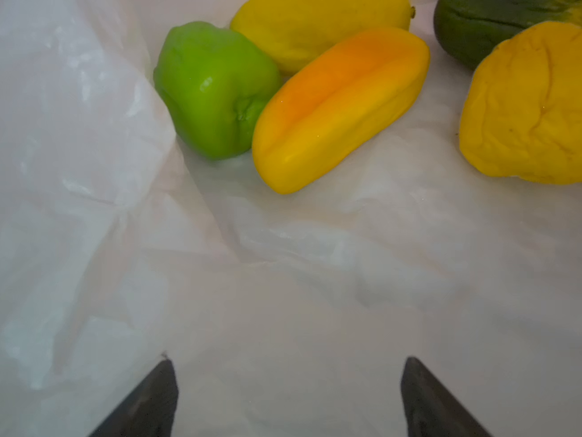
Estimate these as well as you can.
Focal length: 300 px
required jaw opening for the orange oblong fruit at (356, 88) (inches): 2.1
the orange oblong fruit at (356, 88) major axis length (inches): 4.8
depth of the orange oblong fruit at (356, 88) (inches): 6.4
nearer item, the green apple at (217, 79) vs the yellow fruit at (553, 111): yellow fruit
